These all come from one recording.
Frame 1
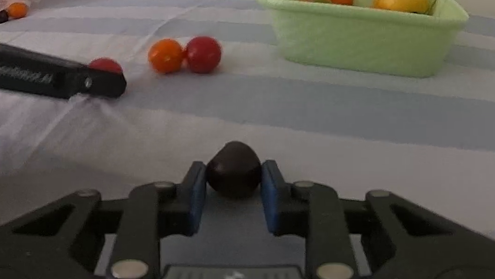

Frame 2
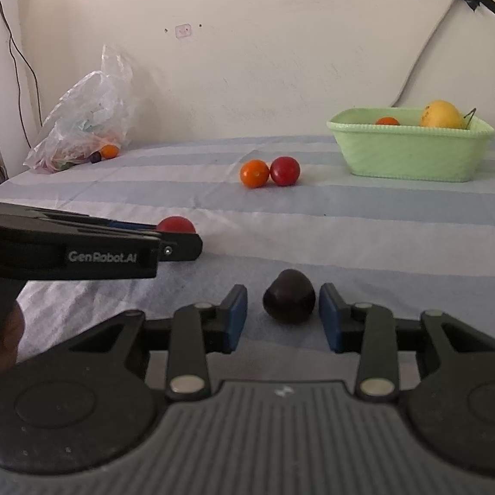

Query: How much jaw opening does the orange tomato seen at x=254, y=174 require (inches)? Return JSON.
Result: {"value_in": 1.1}
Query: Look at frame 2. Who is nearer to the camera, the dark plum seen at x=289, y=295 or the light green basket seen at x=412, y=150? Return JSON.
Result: {"value": "dark plum"}
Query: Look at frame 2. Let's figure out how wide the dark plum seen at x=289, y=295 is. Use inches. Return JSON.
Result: {"value_in": 0.9}
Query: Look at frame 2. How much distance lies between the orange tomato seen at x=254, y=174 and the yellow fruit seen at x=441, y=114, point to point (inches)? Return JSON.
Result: {"value_in": 9.1}
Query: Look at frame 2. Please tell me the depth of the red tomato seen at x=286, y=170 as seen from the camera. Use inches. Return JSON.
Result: {"value_in": 11.8}
